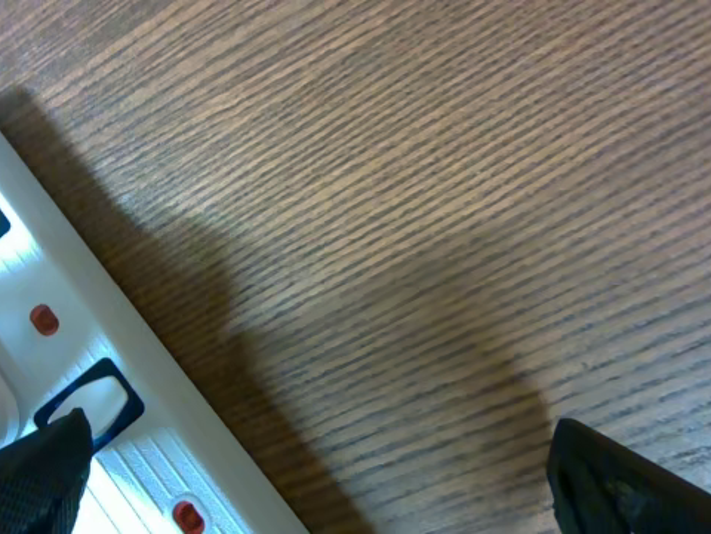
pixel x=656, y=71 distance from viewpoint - 0.100 m
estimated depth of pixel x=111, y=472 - 0.101 m
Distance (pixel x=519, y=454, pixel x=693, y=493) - 0.039 m
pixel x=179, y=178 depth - 0.118 m
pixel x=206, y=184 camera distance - 0.117 m
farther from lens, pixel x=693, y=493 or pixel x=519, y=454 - pixel x=519, y=454
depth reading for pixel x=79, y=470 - 0.087 m
